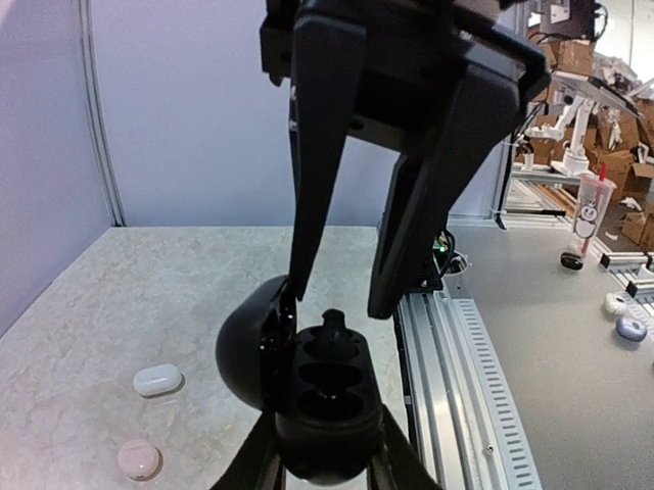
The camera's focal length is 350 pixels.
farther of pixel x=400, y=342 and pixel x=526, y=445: pixel x=400, y=342
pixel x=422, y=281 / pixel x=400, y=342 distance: 0.137 metres
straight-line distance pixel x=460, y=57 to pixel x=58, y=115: 0.872 metres
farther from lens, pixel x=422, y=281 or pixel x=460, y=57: pixel x=422, y=281
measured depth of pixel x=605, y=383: 0.355 metres
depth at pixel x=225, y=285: 0.601 metres
